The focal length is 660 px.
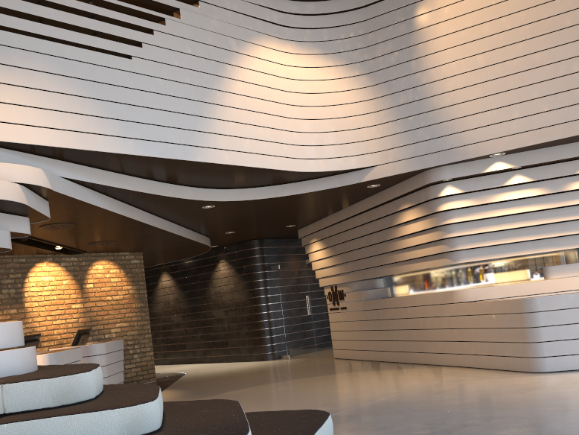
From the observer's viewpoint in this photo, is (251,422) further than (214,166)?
No

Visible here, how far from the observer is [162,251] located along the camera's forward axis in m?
13.0

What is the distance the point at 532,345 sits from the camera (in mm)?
7963

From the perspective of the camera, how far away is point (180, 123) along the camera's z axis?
24.2ft

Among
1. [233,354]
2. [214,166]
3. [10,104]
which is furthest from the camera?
[233,354]

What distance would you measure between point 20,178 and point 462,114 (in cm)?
540

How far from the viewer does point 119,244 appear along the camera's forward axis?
36.5 ft

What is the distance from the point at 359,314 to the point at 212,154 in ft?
17.6

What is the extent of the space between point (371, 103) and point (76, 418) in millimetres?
6809

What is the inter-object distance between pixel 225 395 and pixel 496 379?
3563 millimetres

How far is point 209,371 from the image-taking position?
13210mm

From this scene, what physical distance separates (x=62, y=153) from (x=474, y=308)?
5.67m

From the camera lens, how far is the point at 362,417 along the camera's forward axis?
20.3 ft

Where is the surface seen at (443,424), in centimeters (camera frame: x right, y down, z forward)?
(129, 174, 547)

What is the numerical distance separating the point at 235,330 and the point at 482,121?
27.0 feet

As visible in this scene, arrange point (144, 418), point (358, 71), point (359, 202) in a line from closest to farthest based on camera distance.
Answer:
point (144, 418), point (358, 71), point (359, 202)

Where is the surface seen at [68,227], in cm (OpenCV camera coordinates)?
(-294, 13, 859)

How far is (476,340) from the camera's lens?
8931 millimetres

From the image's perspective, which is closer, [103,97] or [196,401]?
[196,401]

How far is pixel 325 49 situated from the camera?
30.4ft

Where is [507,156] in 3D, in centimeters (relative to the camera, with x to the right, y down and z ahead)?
(273, -75, 853)

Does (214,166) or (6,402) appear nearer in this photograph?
(6,402)

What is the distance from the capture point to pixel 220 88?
7953 millimetres
